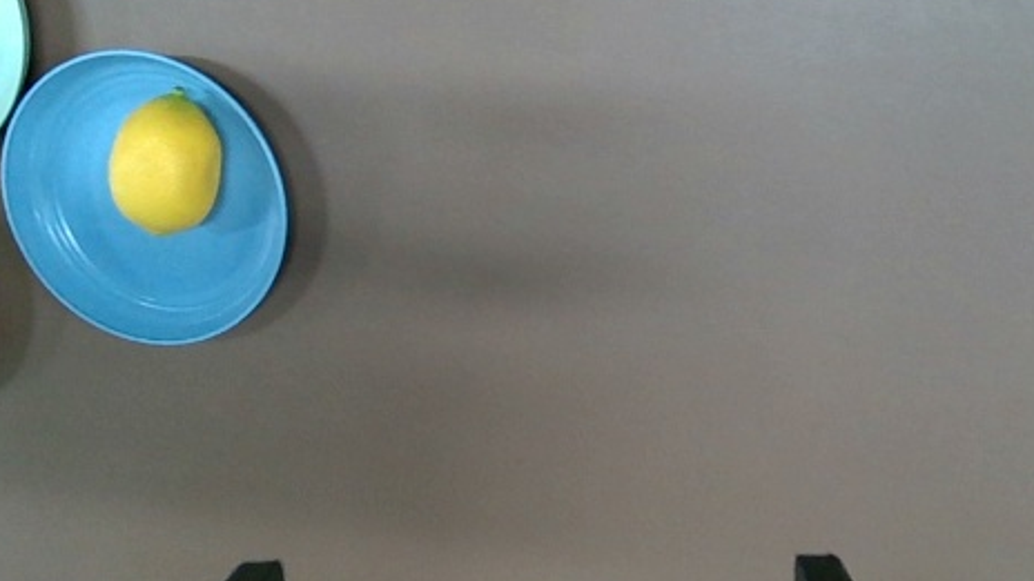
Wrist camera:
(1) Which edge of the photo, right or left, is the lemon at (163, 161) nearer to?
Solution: left
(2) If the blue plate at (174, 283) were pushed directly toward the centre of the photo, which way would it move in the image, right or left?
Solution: right
